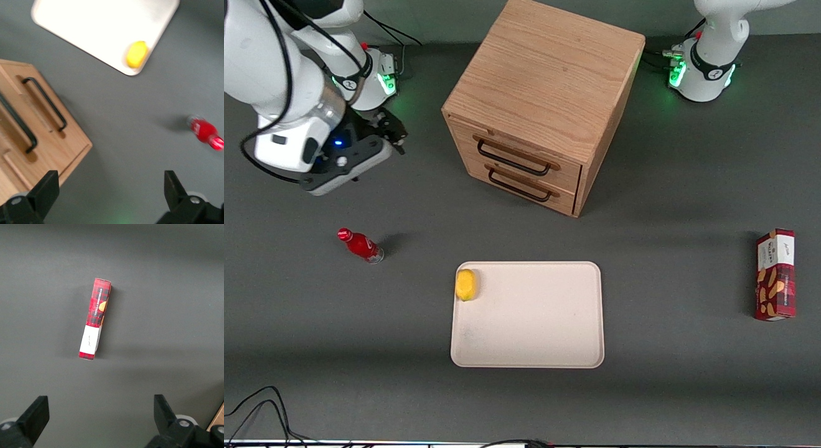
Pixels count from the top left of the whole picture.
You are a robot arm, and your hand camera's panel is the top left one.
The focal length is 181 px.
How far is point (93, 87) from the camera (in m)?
0.59
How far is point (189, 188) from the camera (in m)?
0.61
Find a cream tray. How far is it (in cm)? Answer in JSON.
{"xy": [85, 28], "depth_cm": 55.5}
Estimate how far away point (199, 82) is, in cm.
54.5
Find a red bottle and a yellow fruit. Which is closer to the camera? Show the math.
Red bottle: at (206, 132), depth ≈ 44.1 cm
Yellow fruit: at (137, 53), depth ≈ 51.0 cm
Compare the depths: 44.1 < 51.0
Answer: red bottle
